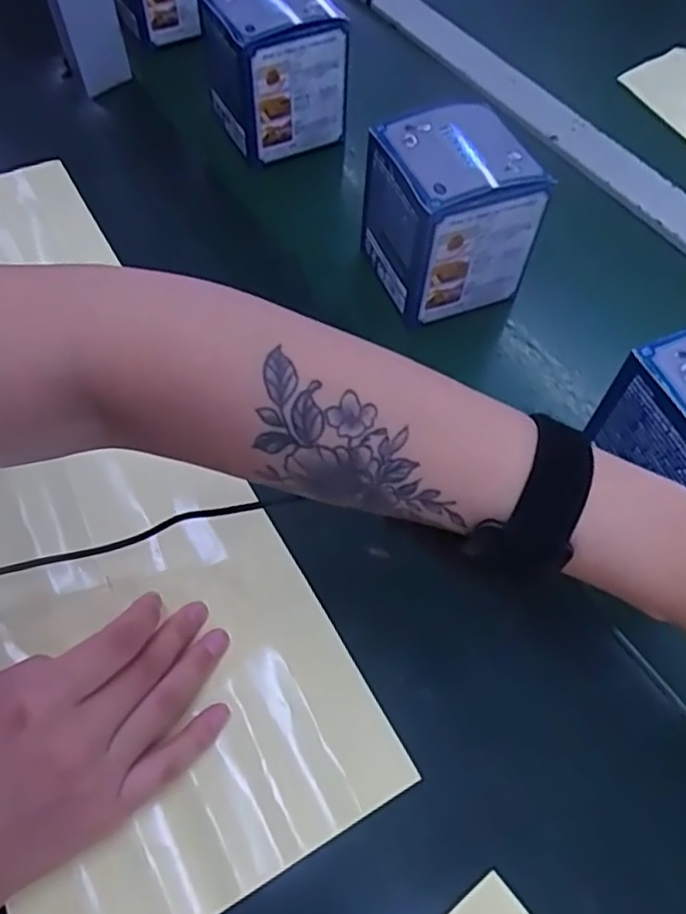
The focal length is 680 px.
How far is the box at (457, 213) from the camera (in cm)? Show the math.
Endpoints: (456, 103), (456, 316)
Physical span: about 13.3 cm
Span in pixels = 316 - 103 = 213 px
Distance = focal length * physical span / span in pixels = 680 * 13.3 / 213 = 42.5 cm
